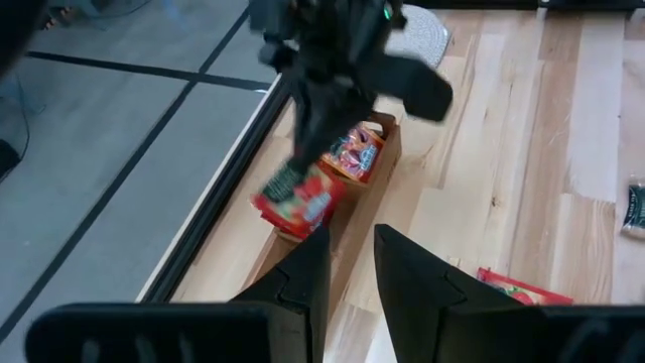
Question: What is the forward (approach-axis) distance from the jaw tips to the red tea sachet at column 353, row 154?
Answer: 9.5 in ahead.

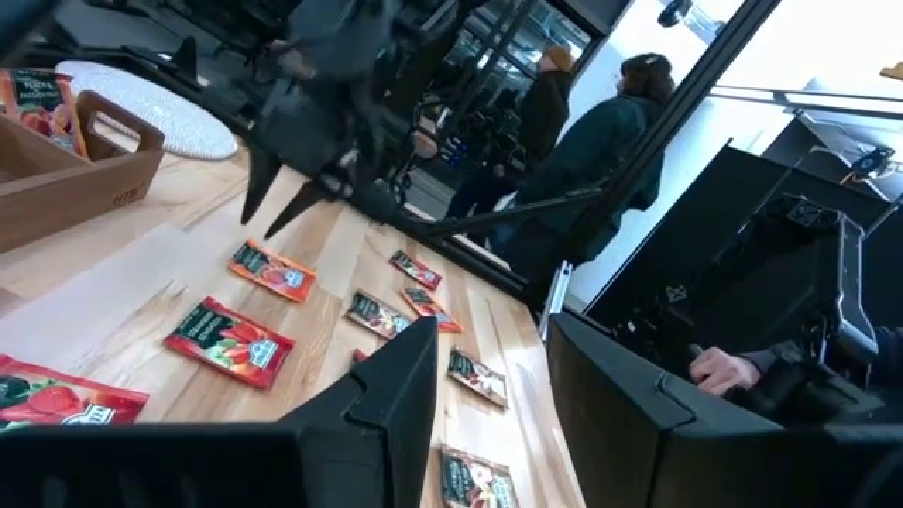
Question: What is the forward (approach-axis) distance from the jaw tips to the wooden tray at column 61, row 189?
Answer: 7.9 in ahead.

